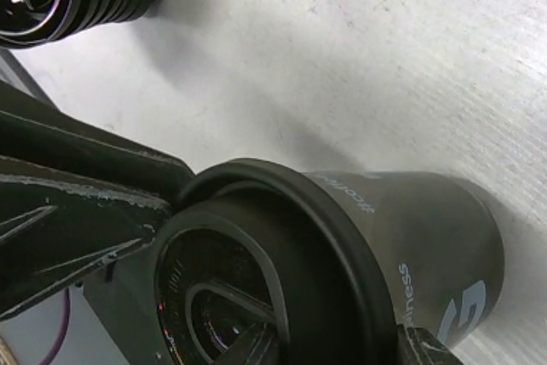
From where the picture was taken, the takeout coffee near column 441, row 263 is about 17.1 centimetres away.
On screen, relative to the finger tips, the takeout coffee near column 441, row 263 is higher.
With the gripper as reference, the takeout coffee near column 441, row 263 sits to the right.
